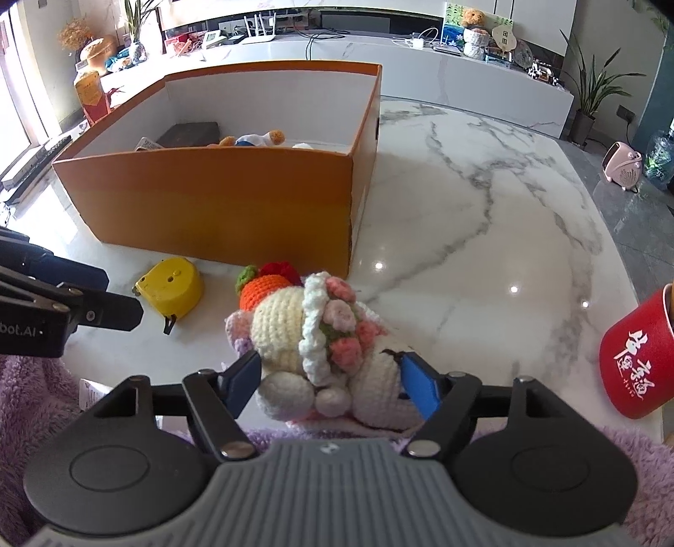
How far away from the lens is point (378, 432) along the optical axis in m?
0.149

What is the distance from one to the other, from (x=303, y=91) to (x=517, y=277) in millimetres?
311

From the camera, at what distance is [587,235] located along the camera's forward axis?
0.985 feet

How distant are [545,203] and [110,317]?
17.83 inches

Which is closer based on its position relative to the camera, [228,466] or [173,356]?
[228,466]

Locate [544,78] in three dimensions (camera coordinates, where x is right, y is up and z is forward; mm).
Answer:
(1149, 1118, 1132)

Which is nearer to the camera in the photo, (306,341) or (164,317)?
(306,341)

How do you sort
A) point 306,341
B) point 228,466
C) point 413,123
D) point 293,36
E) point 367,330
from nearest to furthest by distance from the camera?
1. point 228,466
2. point 306,341
3. point 367,330
4. point 413,123
5. point 293,36

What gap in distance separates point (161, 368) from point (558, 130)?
2031mm

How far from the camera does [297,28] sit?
138.5 cm

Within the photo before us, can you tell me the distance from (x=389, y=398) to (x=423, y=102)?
1715 mm

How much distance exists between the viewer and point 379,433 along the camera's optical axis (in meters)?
0.149

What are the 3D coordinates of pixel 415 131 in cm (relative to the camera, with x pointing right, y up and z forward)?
(12.4, 22.9, 41.9)

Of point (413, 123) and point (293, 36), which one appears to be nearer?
point (413, 123)

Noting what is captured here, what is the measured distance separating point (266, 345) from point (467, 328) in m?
0.165

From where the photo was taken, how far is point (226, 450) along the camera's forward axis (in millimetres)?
56

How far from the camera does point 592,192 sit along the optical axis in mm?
1060

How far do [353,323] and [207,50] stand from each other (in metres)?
1.980

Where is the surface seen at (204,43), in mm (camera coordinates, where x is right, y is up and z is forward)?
(-774, 1483, 1401)

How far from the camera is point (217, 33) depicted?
1416mm

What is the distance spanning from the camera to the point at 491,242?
0.945 ft

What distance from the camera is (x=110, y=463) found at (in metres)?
0.045

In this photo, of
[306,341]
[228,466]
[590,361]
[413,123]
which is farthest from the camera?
[413,123]
